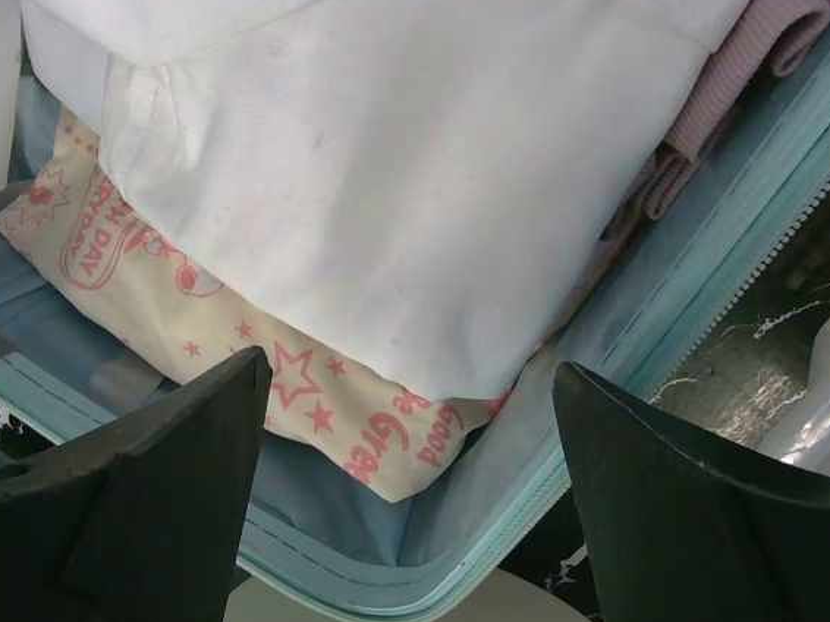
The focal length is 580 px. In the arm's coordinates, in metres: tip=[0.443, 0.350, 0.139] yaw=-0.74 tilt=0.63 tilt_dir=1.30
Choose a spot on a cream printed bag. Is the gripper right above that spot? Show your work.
Cream printed bag: at (72, 223)
Where the gripper would land: (434, 333)
Gap right in the picture ≈ -0.186 m
Gap up in the picture ≈ 0.017 m
Picture right, in the arm's axes = (cos(yaw), sin(yaw)) = (cos(-0.74), sin(-0.74)) = (0.738, -0.674)
Picture up, in the arm's axes = (-sin(yaw), cos(yaw)) = (0.674, 0.738)
Move = gap right · picture right + gap up · picture up = -0.186 · (0.738, -0.674) + 0.017 · (0.674, 0.738) = (-0.126, 0.138) m
New position = tip + move = (0.443, 0.350) + (-0.126, 0.138) = (0.317, 0.488) m
Length of the move = √((-0.126)² + 0.138²) = 0.187 m
Lined up (within 0.02 m)? 0.187 ≥ 0.02, so no
